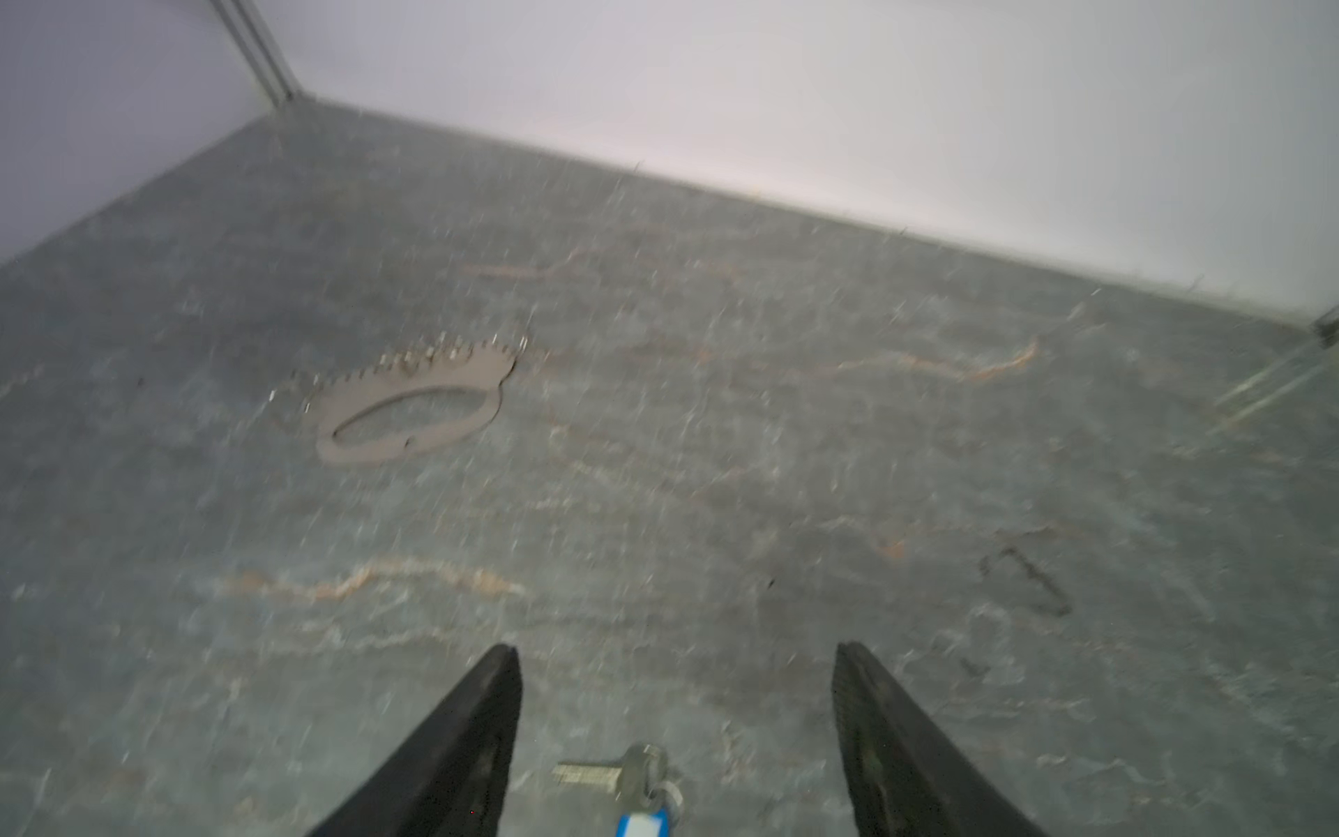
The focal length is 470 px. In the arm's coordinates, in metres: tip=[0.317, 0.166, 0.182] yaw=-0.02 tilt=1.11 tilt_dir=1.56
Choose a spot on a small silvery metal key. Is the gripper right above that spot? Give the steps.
Small silvery metal key: pixel (648, 797)
Where the gripper would land: (678, 736)
Gap right in the image ≈ -0.015 m
Gap up in the image ≈ -0.021 m
Image right, in the arm's axes = (cos(yaw), sin(yaw)) = (cos(-0.02), sin(-0.02)) = (1.000, -0.020)
Image up, in the arm's axes = (-sin(yaw), cos(yaw)) = (0.020, 1.000)
Move = gap right * image right + gap up * image up = -0.015 * (1.000, -0.020) + (-0.021) * (0.020, 1.000) = (-0.015, -0.021) m
New position = tip + move = (0.317, 0.166) + (-0.015, -0.021) = (0.302, 0.145) m
Length of the move = sqrt((-0.015)^2 + (-0.021)^2) = 0.026 m
Lined up (within 0.02 m)? 0.026 >= 0.02, so no
